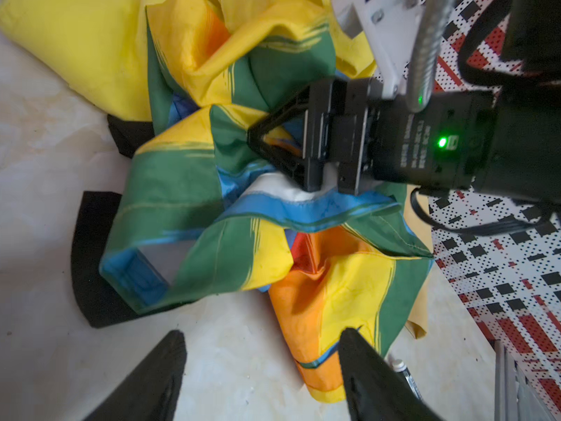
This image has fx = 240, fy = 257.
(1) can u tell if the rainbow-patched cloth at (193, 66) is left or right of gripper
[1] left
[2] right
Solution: 1
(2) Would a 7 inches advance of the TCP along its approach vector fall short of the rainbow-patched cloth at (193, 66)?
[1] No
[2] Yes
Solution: 1
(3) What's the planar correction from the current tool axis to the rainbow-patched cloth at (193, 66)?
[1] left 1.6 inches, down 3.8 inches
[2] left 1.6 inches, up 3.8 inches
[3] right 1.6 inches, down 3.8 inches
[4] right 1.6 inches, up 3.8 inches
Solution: 2
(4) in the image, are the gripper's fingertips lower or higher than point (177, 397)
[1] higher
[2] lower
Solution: 1
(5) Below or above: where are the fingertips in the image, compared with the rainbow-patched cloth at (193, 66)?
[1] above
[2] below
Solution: 2
